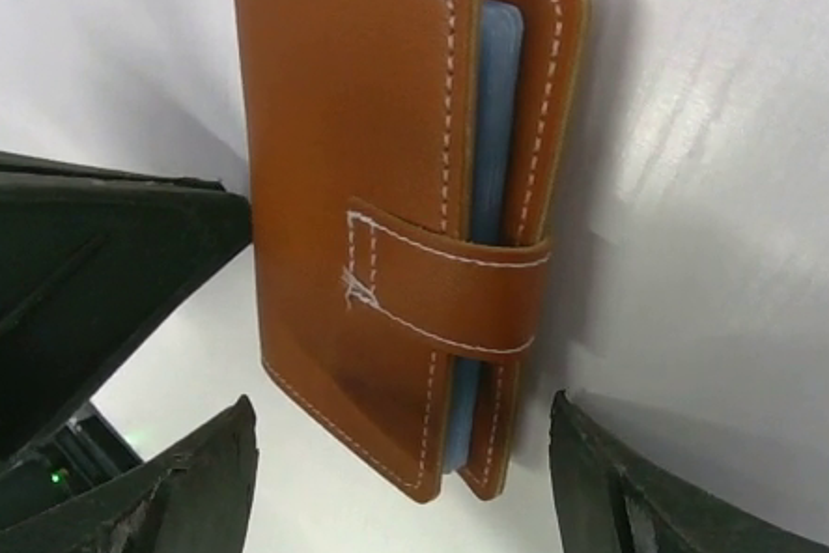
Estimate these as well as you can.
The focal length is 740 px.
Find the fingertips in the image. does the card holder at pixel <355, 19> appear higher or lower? higher
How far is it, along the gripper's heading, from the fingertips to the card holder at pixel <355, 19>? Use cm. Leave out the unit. 3.3
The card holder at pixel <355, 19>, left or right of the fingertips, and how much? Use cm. left by 0.6
